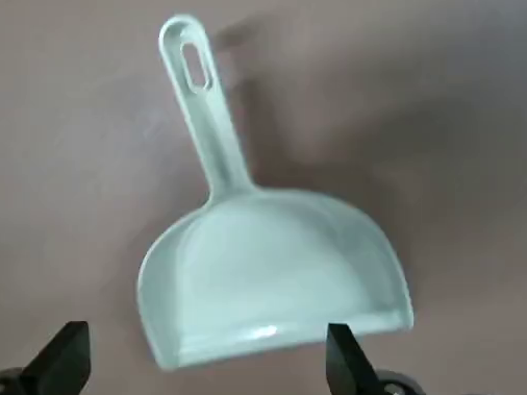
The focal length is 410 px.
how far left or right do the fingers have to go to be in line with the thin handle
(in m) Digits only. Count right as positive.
-0.017
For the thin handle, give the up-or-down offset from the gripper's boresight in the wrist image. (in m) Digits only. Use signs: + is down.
-0.103
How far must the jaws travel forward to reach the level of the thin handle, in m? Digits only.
0.175
